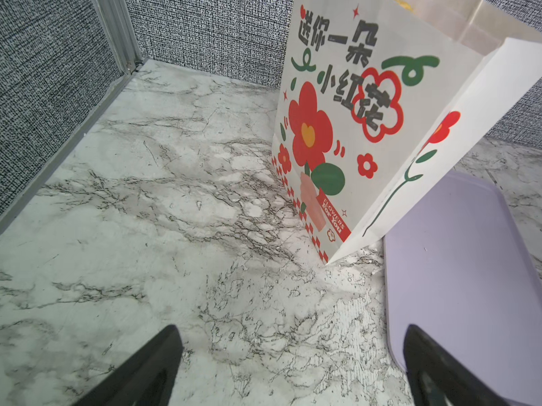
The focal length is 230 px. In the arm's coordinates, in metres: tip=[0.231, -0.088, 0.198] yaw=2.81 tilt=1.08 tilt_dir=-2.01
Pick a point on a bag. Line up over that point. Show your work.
Bag: pixel (403, 78)
Spot straight below the gripper: (253, 362)
Offset right in the picture ≈ 0.072 m
Offset up in the picture ≈ 0.144 m
Picture right, in the arm's axes = (cos(yaw), sin(yaw)) = (cos(2.81), sin(2.81)) = (-0.946, 0.326)
Picture up, in the arm's axes = (-sin(yaw), cos(yaw)) = (-0.326, -0.946)
Move = offset right × picture right + offset up × picture up = 0.072 × (-0.946, 0.326) + 0.144 × (-0.326, -0.946) = (-0.115, -0.113) m
Goal = tip + move = (0.231, -0.088) + (-0.115, -0.113) = (0.116, -0.201) m
Distance to move = √((-0.115)² + (-0.113)²) = 0.161 m
Lined up before moving (within 0.02 m)? 0.161 ≥ 0.02, so no
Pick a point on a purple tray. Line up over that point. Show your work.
Purple tray: pixel (464, 288)
Spot straight below the gripper: (253, 362)
Offset right in the picture ≈ 0.315 m
Offset up in the picture ≈ 0.089 m
Picture right, in the arm's axes = (cos(yaw), sin(yaw)) = (cos(2.81), sin(2.81)) = (-0.946, 0.326)
Picture up, in the arm's axes = (-sin(yaw), cos(yaw)) = (-0.326, -0.946)
Move = offset right × picture right + offset up × picture up = 0.315 × (-0.946, 0.326) + 0.089 × (-0.326, -0.946) = (-0.327, 0.018) m
Goal = tip + move = (0.231, -0.088) + (-0.327, 0.018) = (-0.096, -0.070) m
Distance to move = √((-0.327)² + 0.018²) = 0.327 m
Lined up before moving (within 0.02 m)? 0.327 ≥ 0.02, so no
